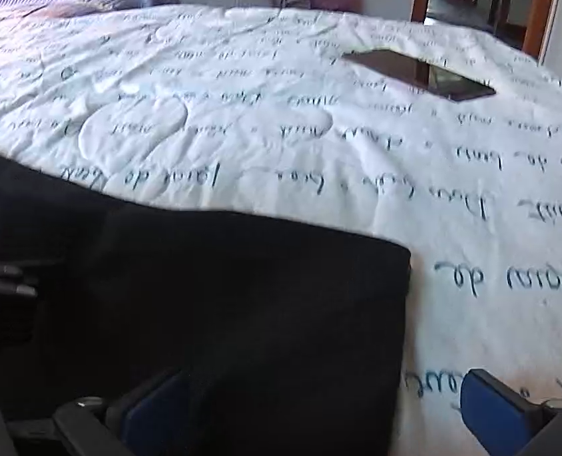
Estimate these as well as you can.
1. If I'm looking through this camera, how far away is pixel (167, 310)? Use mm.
About 193 millimeters from the camera.
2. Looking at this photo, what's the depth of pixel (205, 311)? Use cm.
I'd estimate 19 centimeters.
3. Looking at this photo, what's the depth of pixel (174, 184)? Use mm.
That's 291 millimeters.
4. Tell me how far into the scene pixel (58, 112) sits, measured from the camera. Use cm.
I'd estimate 39 centimeters.
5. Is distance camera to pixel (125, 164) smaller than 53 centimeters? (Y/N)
Y
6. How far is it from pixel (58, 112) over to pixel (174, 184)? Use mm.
About 174 millimeters, straight-line.
